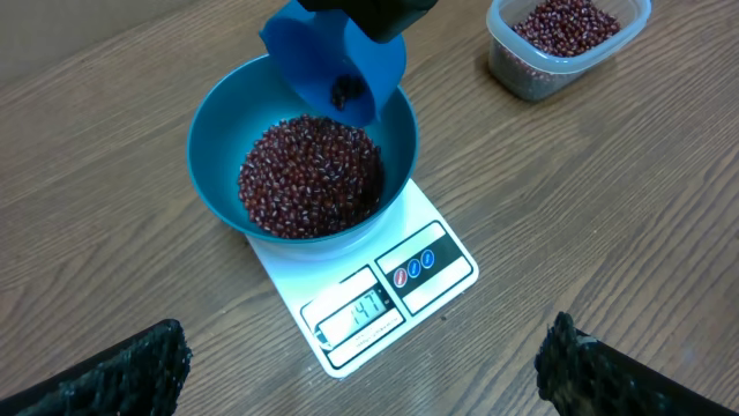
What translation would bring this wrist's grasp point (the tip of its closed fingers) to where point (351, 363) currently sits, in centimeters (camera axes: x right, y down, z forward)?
(-1.4, 8.5, 19.4)

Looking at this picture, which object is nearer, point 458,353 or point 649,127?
point 458,353

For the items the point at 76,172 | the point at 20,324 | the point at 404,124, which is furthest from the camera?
the point at 76,172

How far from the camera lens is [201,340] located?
309 millimetres

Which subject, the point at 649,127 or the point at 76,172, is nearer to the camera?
the point at 76,172

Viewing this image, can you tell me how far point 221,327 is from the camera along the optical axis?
1.028 feet

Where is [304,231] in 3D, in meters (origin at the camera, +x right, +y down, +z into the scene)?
(-0.052, 0.018, 0.295)

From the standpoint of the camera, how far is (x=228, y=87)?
29.4 centimetres

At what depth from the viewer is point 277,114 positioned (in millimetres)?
339

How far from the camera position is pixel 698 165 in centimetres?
38.2

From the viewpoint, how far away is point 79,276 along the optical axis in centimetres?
33.0

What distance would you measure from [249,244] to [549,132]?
1.070 feet

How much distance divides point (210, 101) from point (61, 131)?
23.4 centimetres

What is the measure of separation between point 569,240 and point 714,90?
274mm

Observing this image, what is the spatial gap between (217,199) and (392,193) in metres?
0.130

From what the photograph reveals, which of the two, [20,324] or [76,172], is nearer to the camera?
[20,324]

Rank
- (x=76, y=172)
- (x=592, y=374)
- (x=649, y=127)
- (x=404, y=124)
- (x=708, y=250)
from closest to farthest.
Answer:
1. (x=592, y=374)
2. (x=404, y=124)
3. (x=708, y=250)
4. (x=76, y=172)
5. (x=649, y=127)

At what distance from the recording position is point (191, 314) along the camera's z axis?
1.040ft

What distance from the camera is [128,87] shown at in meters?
0.420

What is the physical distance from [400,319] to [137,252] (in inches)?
9.60

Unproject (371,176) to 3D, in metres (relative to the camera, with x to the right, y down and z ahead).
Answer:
(0.000, -0.028, 0.318)

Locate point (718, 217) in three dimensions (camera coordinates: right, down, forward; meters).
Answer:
(0.337, 0.008, 0.359)

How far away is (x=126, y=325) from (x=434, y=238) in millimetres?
272

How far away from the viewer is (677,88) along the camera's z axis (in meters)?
0.425

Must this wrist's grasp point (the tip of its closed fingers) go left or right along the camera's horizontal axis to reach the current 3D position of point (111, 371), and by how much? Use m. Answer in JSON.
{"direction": "left", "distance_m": 0.047}

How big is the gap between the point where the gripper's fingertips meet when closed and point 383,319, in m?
0.214

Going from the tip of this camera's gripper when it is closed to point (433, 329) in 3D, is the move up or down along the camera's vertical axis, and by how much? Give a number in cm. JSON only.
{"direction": "down", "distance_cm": 6.7}
